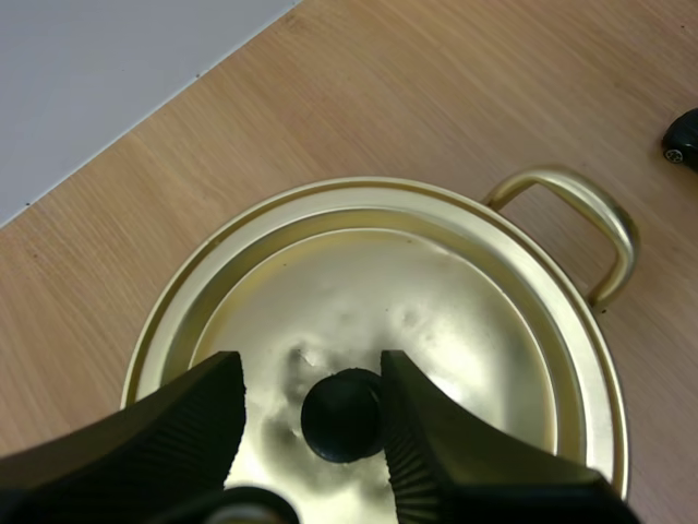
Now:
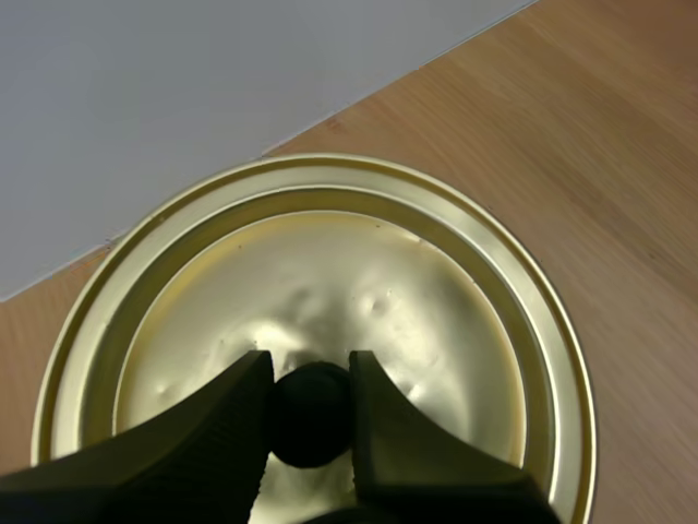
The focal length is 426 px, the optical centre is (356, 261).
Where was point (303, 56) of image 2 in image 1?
out of view
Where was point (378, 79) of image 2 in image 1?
out of view
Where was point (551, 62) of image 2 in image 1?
out of view
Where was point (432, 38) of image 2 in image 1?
out of view
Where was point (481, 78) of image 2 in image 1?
out of view
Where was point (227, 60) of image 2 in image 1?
out of view
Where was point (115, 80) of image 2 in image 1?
out of view
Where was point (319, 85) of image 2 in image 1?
out of view
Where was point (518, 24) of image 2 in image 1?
out of view
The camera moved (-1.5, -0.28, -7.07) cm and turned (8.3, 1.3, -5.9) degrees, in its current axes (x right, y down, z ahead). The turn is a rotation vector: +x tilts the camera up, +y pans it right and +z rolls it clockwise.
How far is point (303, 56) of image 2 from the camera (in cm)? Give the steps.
Same point in image 1: out of view, so can't triangulate
Estimated depth ≈ 34.5 cm
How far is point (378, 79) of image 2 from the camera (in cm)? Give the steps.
Same point in image 1: out of view, so can't triangulate
Estimated depth ≈ 37.9 cm
